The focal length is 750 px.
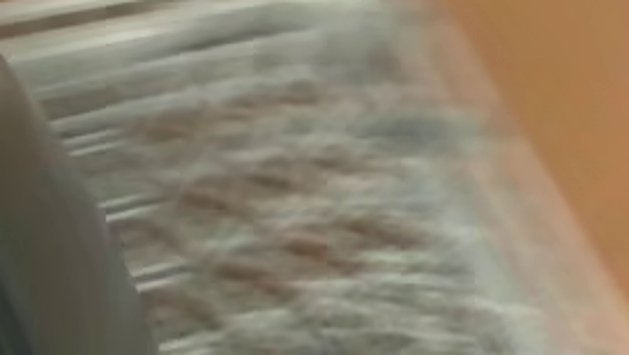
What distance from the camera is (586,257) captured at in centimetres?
52.7

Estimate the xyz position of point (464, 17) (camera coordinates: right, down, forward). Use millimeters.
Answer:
(122, -136, 668)

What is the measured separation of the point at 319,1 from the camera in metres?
0.559

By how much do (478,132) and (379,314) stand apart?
149mm

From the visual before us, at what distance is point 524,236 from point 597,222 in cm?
11.4

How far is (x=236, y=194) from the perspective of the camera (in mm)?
500

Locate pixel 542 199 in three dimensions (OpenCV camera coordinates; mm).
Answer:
(150, 15, 545)

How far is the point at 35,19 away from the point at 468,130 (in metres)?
0.307

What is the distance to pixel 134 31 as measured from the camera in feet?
1.552

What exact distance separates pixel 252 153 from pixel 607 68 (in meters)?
0.271

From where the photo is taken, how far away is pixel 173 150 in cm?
49.6

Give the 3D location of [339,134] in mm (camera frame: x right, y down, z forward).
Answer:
(15, -30, 541)

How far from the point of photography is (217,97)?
1.690 feet

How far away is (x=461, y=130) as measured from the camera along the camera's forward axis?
55.7cm

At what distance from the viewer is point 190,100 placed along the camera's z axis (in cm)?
50.7

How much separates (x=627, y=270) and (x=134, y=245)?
0.381 m

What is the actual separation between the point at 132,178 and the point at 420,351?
21.8 cm

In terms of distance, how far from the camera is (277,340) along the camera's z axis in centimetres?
47.4
